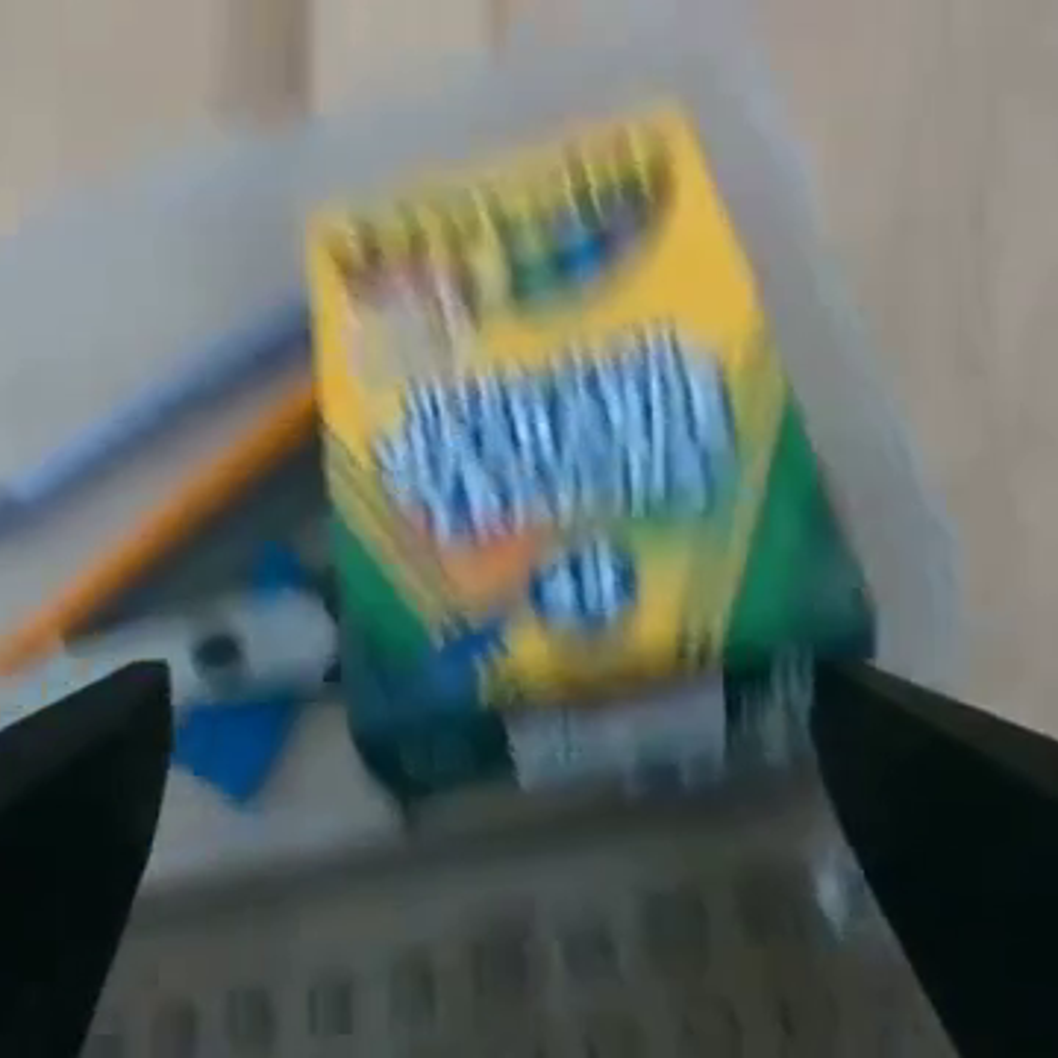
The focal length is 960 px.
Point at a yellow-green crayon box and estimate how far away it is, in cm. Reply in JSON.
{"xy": [580, 498], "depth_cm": 14.4}
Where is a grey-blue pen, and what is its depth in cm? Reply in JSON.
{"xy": [13, 501], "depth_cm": 22.5}
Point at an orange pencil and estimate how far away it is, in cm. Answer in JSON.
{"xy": [286, 427], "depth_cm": 20.9}
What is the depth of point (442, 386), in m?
0.156
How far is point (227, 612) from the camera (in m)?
0.201
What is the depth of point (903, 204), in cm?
19.4
